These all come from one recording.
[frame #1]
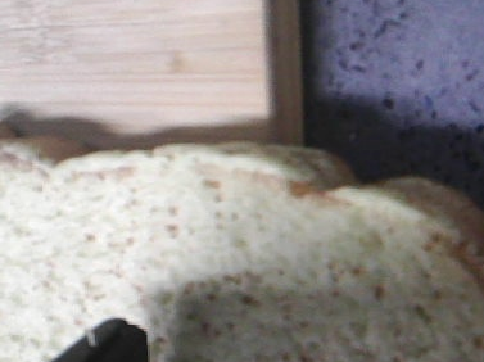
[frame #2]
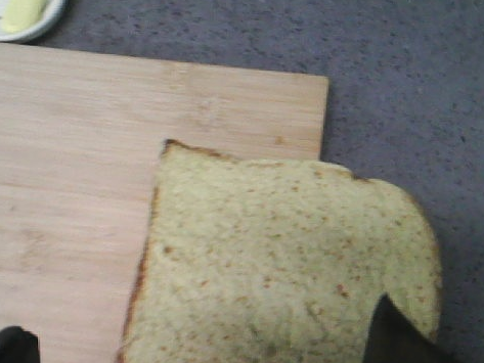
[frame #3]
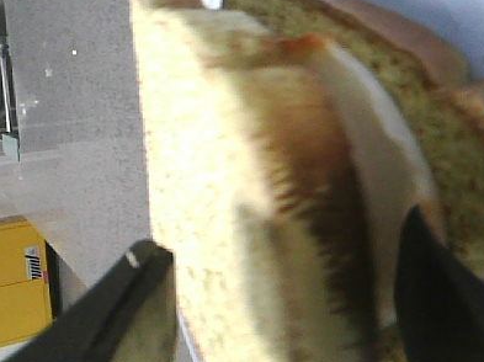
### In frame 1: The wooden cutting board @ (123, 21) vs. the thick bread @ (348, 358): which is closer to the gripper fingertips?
thick bread

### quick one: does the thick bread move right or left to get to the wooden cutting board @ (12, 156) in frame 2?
left

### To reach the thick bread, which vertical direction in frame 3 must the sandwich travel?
down

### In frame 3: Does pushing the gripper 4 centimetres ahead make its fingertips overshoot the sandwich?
Yes

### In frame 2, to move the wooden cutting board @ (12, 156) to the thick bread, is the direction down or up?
down

